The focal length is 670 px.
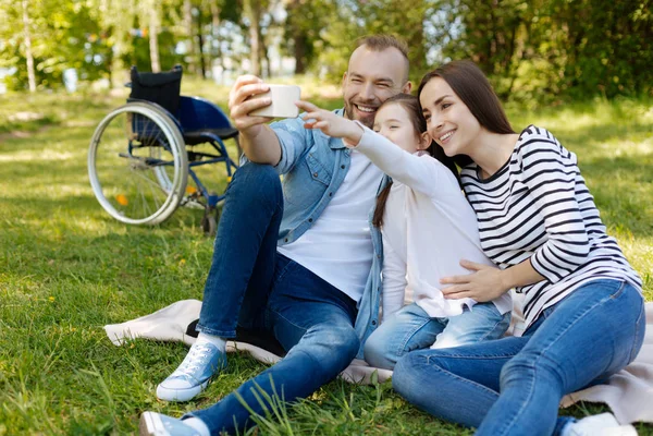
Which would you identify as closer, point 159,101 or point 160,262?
point 160,262

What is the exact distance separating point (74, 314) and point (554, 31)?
296 inches

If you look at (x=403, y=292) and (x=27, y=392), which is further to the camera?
(x=403, y=292)

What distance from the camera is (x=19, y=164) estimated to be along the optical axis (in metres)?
6.70

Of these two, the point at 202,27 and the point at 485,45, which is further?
the point at 202,27

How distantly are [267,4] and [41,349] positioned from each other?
50.6 feet

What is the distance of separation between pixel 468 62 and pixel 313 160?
1.91 ft

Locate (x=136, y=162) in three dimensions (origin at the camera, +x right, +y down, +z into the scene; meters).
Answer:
(-1.15, -0.33, 4.05)

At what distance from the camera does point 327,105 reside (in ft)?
32.4

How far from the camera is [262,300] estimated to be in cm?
214

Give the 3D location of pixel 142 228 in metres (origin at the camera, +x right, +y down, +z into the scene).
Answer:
(-1.11, 0.06, 3.99)

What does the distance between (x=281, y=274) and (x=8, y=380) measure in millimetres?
844

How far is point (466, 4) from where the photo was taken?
870 centimetres

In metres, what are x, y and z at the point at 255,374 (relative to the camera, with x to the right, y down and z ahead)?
(-0.22, 0.48, 2.04)

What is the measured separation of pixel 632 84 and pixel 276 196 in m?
6.97

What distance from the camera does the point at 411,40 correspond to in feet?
30.0

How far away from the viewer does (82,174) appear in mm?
6078

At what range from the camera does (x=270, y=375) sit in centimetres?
168

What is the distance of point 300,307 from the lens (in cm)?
205

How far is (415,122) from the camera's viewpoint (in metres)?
2.10

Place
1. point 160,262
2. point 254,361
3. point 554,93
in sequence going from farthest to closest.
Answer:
point 554,93, point 160,262, point 254,361

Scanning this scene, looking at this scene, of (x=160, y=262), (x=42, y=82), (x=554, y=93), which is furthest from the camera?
(x=42, y=82)

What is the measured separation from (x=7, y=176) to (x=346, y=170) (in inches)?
187
